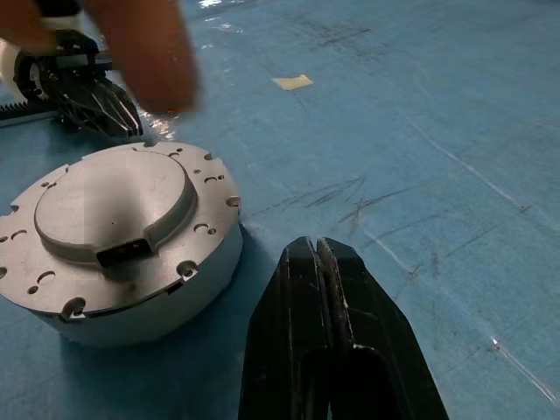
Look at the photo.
front-most of pixel [408, 120], pixel [372, 348]: pixel [372, 348]
pixel [252, 240] observed depth: 7 in
measured depth of pixel [531, 116]: 9 in
